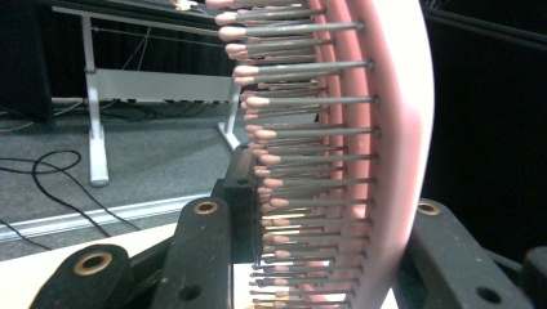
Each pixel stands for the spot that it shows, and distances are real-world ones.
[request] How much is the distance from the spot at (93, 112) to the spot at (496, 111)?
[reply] 1.69 metres
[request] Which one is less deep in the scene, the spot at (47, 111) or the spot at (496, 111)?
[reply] The spot at (496, 111)
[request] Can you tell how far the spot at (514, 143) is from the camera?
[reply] 0.86 metres
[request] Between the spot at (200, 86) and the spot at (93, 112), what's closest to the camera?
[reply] The spot at (93, 112)
